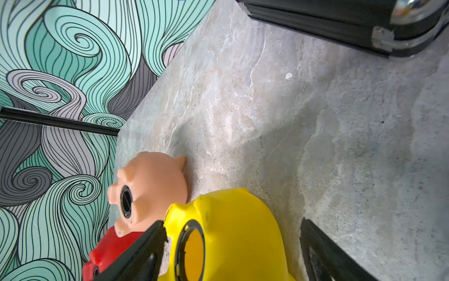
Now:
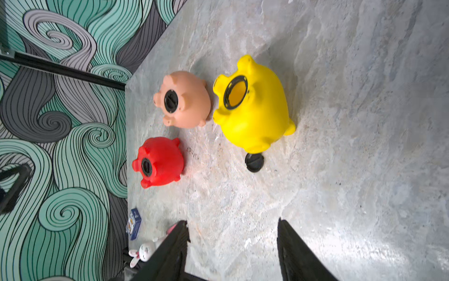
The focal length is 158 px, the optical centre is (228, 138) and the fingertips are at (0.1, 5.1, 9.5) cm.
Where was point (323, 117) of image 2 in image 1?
out of view
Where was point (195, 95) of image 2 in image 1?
[159, 194]
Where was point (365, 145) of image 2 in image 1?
out of view
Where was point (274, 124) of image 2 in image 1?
out of view
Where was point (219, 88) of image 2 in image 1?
[172, 228]
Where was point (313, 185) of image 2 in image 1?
out of view
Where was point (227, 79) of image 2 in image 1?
[183, 216]
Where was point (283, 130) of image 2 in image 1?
out of view
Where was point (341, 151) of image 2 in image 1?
out of view
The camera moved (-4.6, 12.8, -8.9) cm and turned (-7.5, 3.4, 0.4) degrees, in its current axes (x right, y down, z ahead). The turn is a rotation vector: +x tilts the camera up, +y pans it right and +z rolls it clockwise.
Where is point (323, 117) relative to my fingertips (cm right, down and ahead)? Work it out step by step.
In image 1: out of view, so can't triangulate
Depth by eye: about 22.9 cm
Right of the camera: about 13.7 cm
Down from the camera: about -2.9 cm
From the fingertips = (right, down, depth) - fingertips = (13.7, -2.9, 22.9) - (0.1, 5.1, 9.5) = (13.6, -8.0, 13.4) cm
If I closed now, would that point be between the fingertips? no
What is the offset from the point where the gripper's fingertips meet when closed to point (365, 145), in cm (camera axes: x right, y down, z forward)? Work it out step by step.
In image 1: out of view, so can't triangulate
Depth by eye: about 19.8 cm
Right of the camera = (x - centre x) * depth / focal length = (365 - 228) * 19.8 / 158 = 17.2 cm
Down from the camera = (y - centre y) * depth / focal length = (145 - 138) * 19.8 / 158 = 0.9 cm
From the fingertips = (right, down, depth) - fingertips = (17.2, 0.9, 19.8) - (0.1, 5.1, 9.5) = (17.1, -4.2, 10.3) cm
If I closed now, would that point be between the fingertips? no
